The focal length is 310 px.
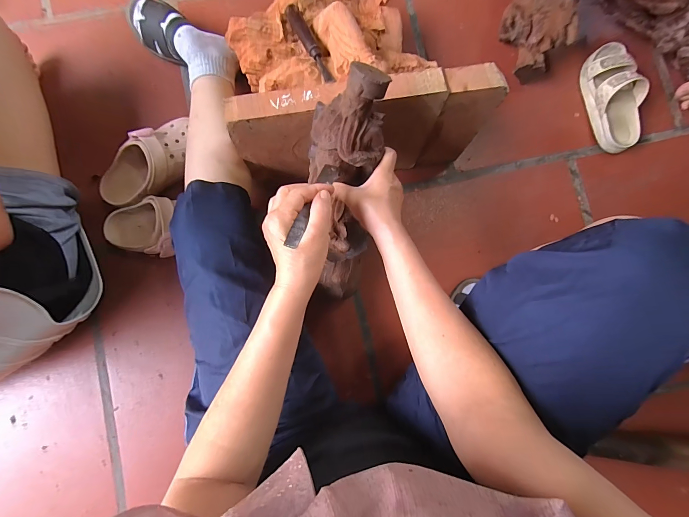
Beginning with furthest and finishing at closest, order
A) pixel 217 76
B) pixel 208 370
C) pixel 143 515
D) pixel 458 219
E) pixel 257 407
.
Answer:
pixel 458 219 > pixel 217 76 > pixel 208 370 > pixel 257 407 > pixel 143 515

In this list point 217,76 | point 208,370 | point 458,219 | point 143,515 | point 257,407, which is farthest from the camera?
point 458,219

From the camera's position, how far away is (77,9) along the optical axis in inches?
27.70

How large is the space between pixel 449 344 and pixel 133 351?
2.007 ft

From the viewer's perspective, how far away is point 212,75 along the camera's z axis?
1.845 feet

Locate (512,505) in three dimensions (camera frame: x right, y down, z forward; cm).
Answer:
(9.4, 13.8, 17.5)

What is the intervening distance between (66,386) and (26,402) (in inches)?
3.09

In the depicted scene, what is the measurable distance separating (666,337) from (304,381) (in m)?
0.380

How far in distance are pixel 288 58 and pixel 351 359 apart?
0.558 metres

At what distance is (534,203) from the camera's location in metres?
0.681

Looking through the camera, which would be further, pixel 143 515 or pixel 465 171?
pixel 465 171

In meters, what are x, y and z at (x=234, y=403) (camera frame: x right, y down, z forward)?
(-0.104, 0.138, 0.299)

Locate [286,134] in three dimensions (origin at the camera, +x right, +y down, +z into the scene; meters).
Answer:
(-0.086, -0.186, 0.468)

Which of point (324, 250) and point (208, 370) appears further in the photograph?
point (208, 370)

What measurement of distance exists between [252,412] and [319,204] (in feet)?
0.710

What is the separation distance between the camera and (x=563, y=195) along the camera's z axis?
0.675m

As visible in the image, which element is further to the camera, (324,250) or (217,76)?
(217,76)

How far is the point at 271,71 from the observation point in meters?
0.531

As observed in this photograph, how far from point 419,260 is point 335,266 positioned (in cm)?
18.0

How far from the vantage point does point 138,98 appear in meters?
0.663

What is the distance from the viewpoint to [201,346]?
432 millimetres

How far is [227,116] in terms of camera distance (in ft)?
1.419

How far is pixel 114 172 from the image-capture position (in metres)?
0.605
